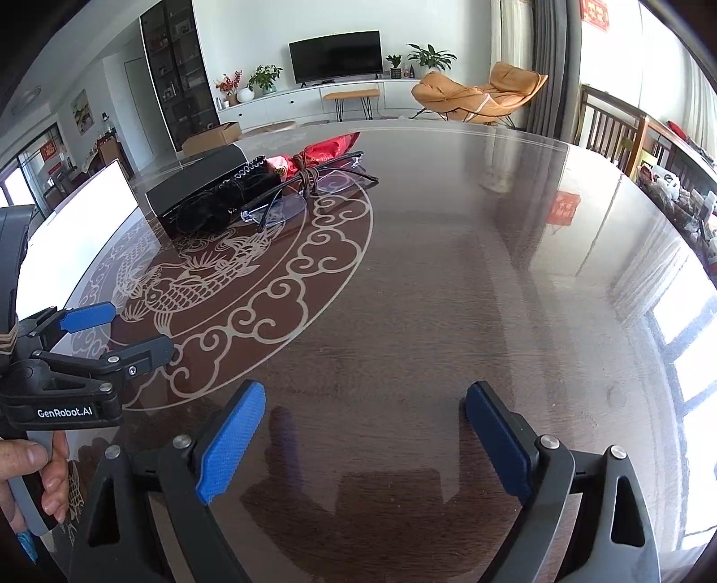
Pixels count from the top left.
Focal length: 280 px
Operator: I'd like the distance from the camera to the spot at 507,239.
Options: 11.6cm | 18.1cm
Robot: 18.1cm
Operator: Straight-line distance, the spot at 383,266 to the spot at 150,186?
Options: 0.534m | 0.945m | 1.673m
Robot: 0.534m
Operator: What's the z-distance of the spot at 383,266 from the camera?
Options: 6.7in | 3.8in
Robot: 6.7in
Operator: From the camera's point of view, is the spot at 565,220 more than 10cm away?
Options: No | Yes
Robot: Yes
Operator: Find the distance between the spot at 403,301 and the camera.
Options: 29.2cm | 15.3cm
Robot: 15.3cm
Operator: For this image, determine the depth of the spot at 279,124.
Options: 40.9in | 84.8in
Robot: 84.8in
